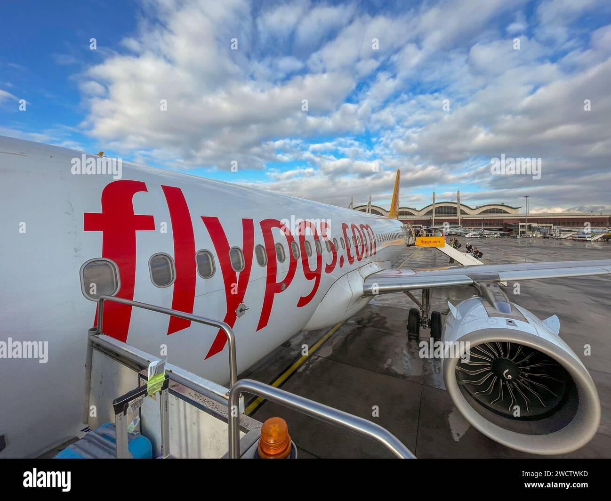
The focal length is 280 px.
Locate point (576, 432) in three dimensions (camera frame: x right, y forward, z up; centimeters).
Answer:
(398, 414, -267)

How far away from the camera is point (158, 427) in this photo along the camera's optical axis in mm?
2242

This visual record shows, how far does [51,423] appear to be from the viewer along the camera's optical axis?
7.68 feet

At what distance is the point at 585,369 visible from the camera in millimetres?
4052

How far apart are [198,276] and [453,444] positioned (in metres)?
5.19

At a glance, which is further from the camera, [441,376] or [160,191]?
[441,376]

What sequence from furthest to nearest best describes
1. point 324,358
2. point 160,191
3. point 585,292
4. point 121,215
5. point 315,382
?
point 585,292
point 324,358
point 315,382
point 160,191
point 121,215

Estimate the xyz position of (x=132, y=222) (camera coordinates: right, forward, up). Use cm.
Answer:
(-192, 313, 31)

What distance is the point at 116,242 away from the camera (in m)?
2.93

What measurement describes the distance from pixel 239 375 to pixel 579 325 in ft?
41.6

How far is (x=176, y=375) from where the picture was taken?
2197 millimetres

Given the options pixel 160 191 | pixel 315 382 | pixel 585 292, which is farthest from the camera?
pixel 585 292

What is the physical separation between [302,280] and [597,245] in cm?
6150

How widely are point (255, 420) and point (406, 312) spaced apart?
11.6 meters

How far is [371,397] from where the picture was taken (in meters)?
6.22

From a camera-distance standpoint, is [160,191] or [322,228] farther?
[322,228]

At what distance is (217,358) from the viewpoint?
13.3ft

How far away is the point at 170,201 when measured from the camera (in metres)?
3.65

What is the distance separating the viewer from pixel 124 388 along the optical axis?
239cm

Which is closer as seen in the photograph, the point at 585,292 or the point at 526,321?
the point at 526,321

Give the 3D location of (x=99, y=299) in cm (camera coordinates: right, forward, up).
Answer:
(-195, 266, -47)

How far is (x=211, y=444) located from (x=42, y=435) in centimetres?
150
